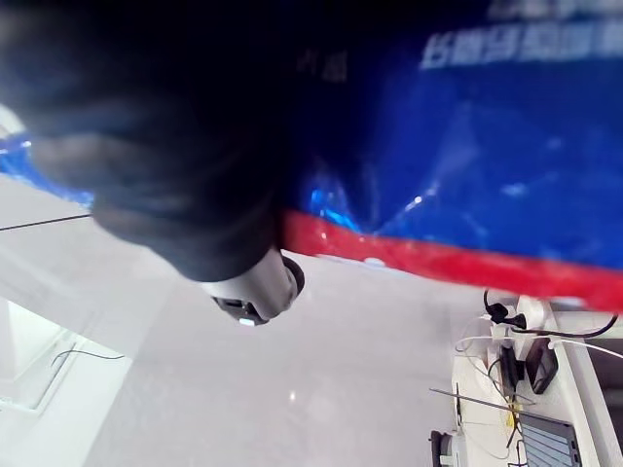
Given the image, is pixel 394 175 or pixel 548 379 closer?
pixel 394 175

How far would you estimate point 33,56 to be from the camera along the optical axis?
0.04 meters

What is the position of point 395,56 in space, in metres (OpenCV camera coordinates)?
(0.019, -0.038, 0.061)

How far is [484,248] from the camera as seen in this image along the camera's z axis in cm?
7.0

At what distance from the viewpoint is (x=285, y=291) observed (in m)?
0.10

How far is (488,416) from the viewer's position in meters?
0.98

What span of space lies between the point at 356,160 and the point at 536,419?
1037mm

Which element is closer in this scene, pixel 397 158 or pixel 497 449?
pixel 397 158

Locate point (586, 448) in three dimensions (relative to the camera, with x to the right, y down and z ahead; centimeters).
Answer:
(59.7, 43.6, 60.7)

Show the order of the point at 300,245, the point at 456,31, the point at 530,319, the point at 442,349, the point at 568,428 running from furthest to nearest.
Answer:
the point at 442,349 > the point at 530,319 > the point at 568,428 > the point at 300,245 > the point at 456,31

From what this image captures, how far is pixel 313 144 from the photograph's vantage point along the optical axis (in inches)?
2.99

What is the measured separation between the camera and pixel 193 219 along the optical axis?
0.07 meters

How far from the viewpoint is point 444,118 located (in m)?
0.06

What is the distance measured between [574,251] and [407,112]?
0.156ft

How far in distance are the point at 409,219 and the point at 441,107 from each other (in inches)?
1.00

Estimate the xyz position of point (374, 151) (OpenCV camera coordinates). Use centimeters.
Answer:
(1.7, -2.2, 7.1)

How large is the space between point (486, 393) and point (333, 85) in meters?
1.26

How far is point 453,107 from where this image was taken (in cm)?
6.1

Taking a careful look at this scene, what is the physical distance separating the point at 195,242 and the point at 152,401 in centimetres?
189.5

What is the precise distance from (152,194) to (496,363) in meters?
1.20

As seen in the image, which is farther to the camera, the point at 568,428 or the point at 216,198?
the point at 568,428

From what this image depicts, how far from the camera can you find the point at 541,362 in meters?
0.77

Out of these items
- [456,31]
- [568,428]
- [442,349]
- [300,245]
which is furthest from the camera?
[442,349]
